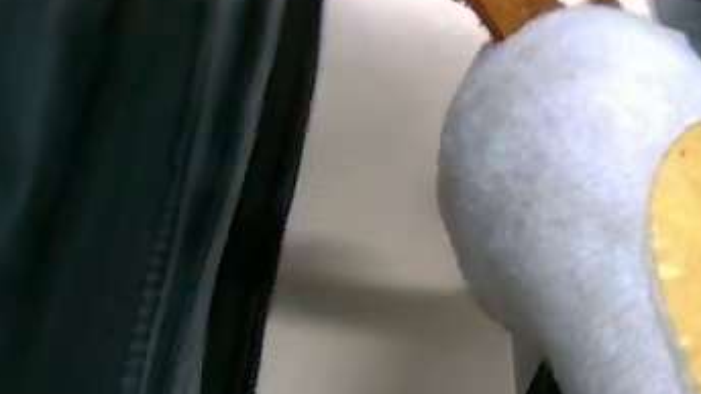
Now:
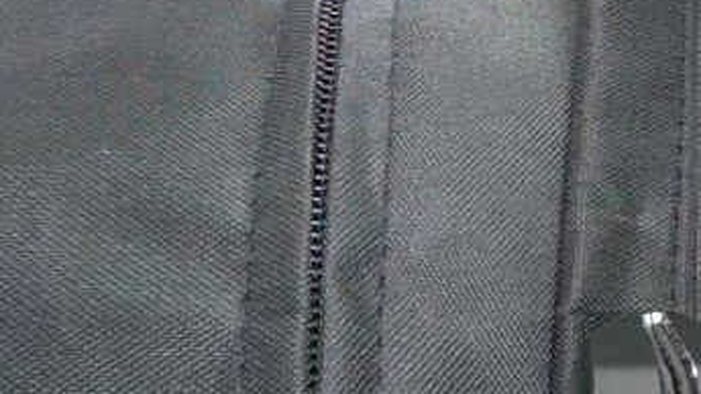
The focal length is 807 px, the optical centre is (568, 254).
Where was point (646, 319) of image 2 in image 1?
moved
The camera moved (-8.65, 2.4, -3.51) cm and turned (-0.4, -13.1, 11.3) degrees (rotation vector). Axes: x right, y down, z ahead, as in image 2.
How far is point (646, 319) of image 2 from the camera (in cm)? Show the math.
Same point in image 1: it moved, so can't triangulate
Depth ~ 8.4 cm
